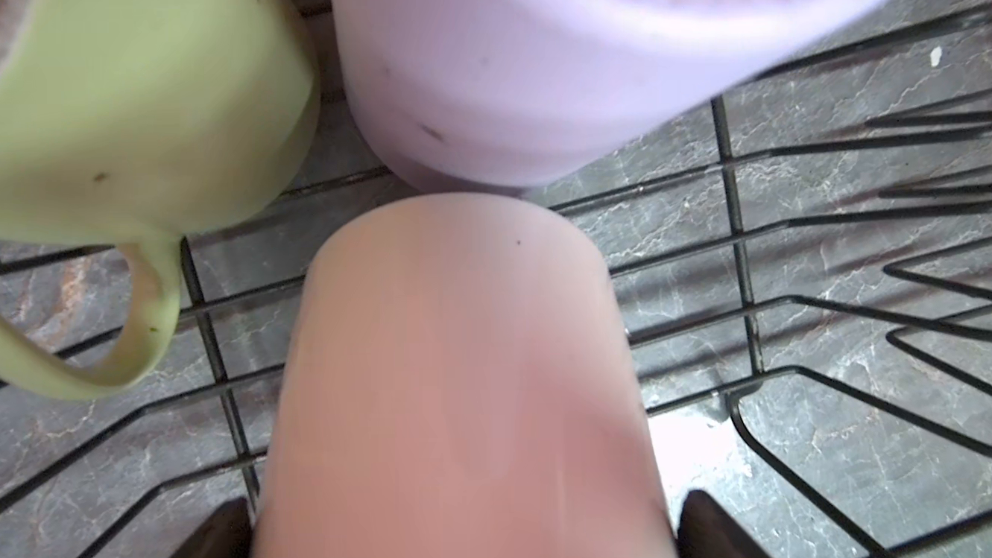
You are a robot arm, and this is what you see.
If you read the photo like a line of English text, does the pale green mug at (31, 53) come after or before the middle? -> before
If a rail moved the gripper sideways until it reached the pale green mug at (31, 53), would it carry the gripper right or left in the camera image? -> left
